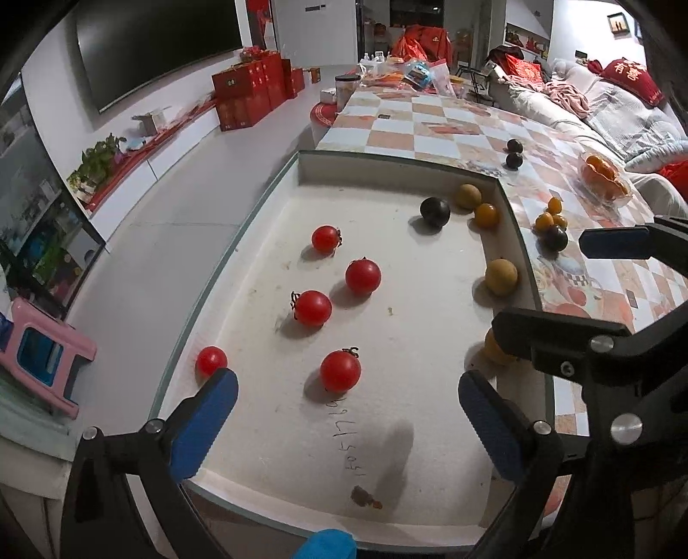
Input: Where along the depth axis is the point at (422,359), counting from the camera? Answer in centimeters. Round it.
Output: 15 cm
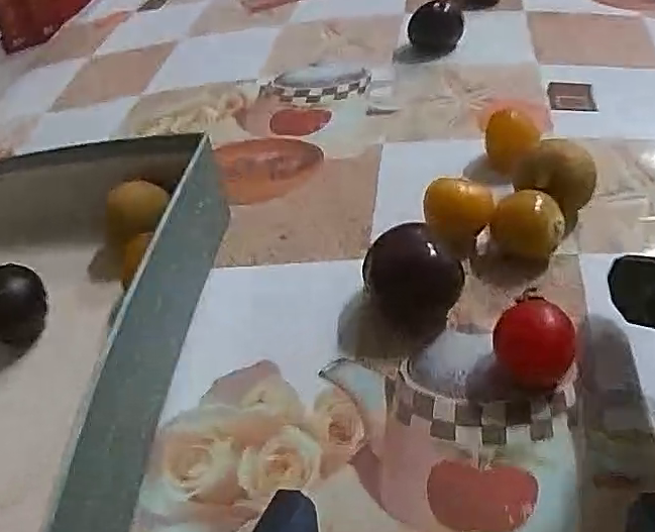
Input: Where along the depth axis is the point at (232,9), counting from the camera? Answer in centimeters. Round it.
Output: 37 cm
